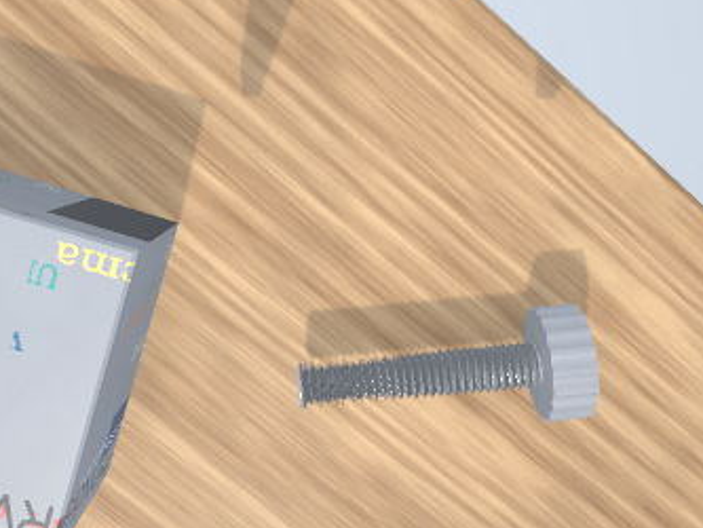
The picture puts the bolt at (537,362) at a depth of 19.6 cm.
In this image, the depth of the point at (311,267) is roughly 20.9 cm.
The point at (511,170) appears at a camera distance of 20.7 cm.
